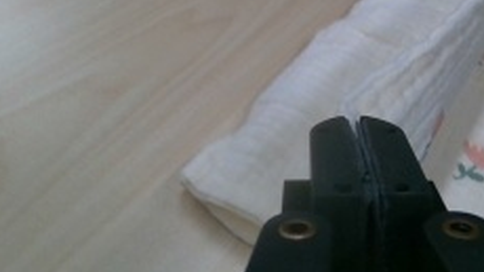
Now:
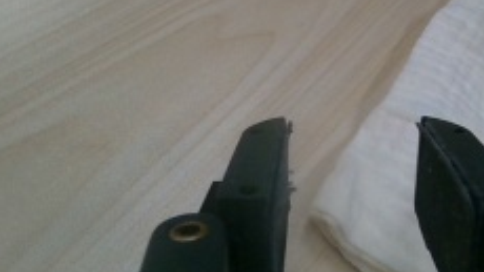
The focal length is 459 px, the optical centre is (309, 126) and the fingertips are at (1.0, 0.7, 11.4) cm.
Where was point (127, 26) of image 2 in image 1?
[126, 20]
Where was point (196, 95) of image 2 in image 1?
[176, 58]
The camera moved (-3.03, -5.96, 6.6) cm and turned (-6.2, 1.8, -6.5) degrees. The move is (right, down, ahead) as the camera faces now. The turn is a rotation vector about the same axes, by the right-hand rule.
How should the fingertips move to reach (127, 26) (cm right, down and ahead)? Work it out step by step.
Same point in image 1: (126, 20)
Lens distortion: small
Without the rotation = (126, 20) rotated by (6.2, -1.8, 6.5) degrees = (119, -58)
Parallax in y = -58 − 26 = -84 px
Pixels from centre = -58 − 126 = -184 px
Depth = (focal length × move down − pixels from centre × move ahead) / parallax = (459 × (-5.96) − (-184) × 6.6) / (-84) = (-2735.64 − (-1214.4)) / (-84) = -1521.24 / (-84) = 18.1 cm
Right of the camera = (x − centre x) × depth / focal length = (127 − 309) × 18.1 / 459 = -7.2 cm
Down from the camera = (y − centre y) × depth / focal length = (26 − 126) × 18.1 / 459 = -3.9 cm
Offset = (right, down, depth) − fingertips = (-7.2, -3.9, 18.1) − (1.0, 0.7, 11.4) = (-8.2, -4.6, 6.7) cm
Between the fingers? no
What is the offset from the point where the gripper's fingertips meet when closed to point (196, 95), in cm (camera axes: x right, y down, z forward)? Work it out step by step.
Same point in image 1: (176, 58)
Lens distortion: small
Without the rotation = (176, 58) rotated by (6.2, -1.8, 6.5) degrees = (169, -11)
Parallax in y = -11 − 95 = -106 px
Pixels from centre = -11 − 126 = -137 px
Depth = (focal length × move down − pixels from centre × move ahead) / parallax = (459 × (-5.96) − (-137) × 6.6) / (-106) = (-2735.64 − (-904.2)) / (-106) = -1831.44 / (-106) = 17.3 cm
Right of the camera = (x − centre x) × depth / focal length = (196 − 309) × 17.3 / 459 = -4.3 cm
Down from the camera = (y − centre y) × depth / focal length = (95 − 126) × 17.3 / 459 = -1.2 cm
Offset = (right, down, depth) − fingertips = (-4.3, -1.2, 17.3) − (1.0, 0.7, 11.4) = (-5.3, -1.9, 5.9) cm
Between the fingers? no
